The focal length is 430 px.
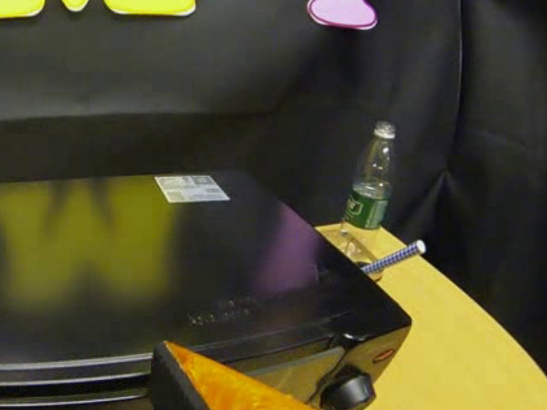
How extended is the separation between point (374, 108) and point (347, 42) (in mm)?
154

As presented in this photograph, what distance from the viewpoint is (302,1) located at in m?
0.646

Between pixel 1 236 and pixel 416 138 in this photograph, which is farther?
pixel 416 138

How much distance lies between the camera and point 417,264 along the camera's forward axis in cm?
61.7

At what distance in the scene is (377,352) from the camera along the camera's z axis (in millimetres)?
199

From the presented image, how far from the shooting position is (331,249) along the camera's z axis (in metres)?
0.245

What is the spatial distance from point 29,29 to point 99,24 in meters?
0.099

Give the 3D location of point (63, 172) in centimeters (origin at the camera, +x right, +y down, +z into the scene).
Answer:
(-28.8, -5.2, 52.0)

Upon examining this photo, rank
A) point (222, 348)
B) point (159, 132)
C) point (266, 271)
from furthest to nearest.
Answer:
point (159, 132) → point (266, 271) → point (222, 348)

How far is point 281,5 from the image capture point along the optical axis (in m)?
0.627

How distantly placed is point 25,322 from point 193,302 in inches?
2.85

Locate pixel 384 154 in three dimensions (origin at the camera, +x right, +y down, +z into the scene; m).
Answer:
(0.151, -0.069, 0.530)

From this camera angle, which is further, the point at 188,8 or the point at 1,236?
the point at 188,8

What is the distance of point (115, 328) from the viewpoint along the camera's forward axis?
0.149 m

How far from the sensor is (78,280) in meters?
0.170

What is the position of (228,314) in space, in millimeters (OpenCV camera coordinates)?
(-17, 53, 175)

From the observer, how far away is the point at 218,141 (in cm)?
64.1

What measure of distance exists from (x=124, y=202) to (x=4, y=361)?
0.489 ft

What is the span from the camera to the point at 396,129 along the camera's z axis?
845 millimetres

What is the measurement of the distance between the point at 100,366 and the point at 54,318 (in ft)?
0.111

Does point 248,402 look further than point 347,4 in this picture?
No

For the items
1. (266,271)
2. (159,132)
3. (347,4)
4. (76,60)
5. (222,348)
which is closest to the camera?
(222,348)

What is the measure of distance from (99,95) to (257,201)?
36.1cm
